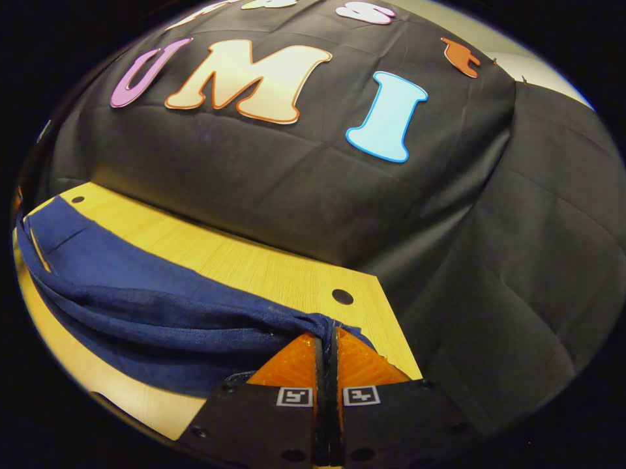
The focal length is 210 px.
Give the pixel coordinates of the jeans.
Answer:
[156,306]

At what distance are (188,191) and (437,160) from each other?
0.597 metres

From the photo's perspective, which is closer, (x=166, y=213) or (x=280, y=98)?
(x=280, y=98)

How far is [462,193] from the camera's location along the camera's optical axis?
0.483 m

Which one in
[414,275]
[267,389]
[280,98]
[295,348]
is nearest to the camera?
[267,389]

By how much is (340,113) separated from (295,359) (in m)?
0.433

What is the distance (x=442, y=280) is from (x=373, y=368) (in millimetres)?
672

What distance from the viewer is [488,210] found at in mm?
470

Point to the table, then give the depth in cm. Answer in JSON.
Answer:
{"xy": [274, 267], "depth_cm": 46.0}

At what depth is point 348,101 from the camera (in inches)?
12.83

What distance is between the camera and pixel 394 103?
32.5cm

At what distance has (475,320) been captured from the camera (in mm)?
437

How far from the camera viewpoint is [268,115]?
1.100 ft

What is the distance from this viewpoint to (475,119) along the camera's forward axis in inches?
13.20

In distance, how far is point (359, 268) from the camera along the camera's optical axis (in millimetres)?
621

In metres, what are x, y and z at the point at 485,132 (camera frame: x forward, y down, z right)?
(0.355, -0.331, 0.470)

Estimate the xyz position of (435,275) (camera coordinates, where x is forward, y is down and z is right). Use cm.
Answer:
(62.0, 16.3, 42.6)

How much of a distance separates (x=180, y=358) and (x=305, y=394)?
7.08 inches

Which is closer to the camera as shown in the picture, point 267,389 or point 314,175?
point 267,389
